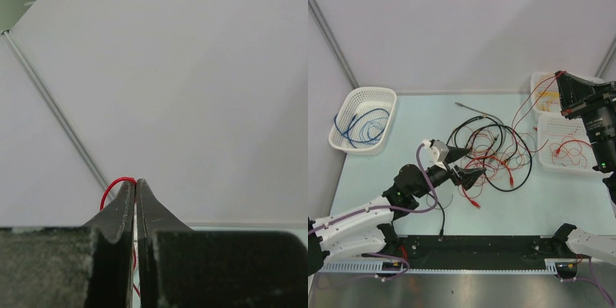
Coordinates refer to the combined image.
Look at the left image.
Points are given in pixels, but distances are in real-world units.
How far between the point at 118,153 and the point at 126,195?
87.1 cm

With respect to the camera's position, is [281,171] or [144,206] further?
[281,171]

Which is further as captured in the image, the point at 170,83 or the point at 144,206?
the point at 170,83

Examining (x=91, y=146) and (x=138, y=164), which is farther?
(x=91, y=146)

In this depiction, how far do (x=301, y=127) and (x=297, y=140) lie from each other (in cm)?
3.9

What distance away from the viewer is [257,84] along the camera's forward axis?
623 mm

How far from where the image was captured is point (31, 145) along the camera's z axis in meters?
0.884

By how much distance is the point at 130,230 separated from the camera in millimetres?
76

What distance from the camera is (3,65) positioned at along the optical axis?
2.771 feet

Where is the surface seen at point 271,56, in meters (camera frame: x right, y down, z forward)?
(0.263, -0.218, 0.577)

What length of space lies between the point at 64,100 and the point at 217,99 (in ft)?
1.878

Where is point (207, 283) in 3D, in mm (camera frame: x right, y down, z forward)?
(6, 15, 30)

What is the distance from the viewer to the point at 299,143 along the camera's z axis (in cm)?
65.9

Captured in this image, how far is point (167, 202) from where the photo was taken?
3.304ft

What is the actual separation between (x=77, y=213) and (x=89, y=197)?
8.7cm

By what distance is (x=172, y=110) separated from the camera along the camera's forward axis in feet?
2.500

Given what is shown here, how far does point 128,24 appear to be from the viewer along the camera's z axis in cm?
67.0
